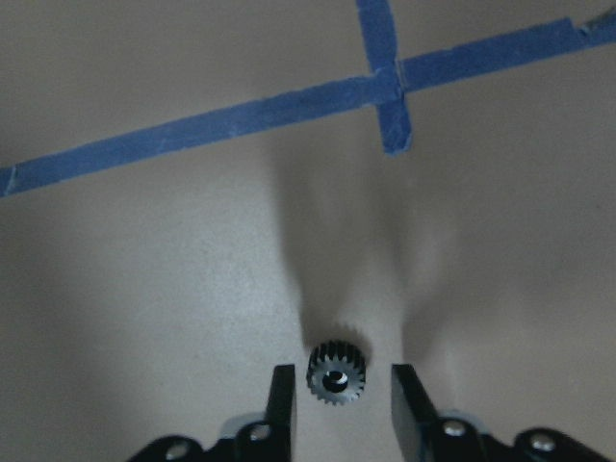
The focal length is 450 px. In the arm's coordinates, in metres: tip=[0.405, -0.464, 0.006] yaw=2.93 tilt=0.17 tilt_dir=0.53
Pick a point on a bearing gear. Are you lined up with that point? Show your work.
Bearing gear: pixel (337, 366)
Where the gripper would land: (343, 390)
Error right in the image: about -0.002 m
Error up in the image: about 0.010 m
Image right, in the arm's axes = (cos(yaw), sin(yaw)) = (cos(2.93), sin(2.93)) = (-0.978, 0.210)
Image up, in the arm's axes = (-sin(yaw), cos(yaw)) = (-0.210, -0.978)
Move = error right * image right + error up * image up = -0.002 * (-0.978, 0.210) + 0.010 * (-0.210, -0.978) = (0.000, -0.010) m
Goal = tip + move = (0.405, -0.464) + (0.000, -0.010) = (0.405, -0.474) m
Distance to move = sqrt(0.000^2 + (-0.010)^2) = 0.010 m
Lined up (within 0.02 m)? 0.010 < 0.02, so yes
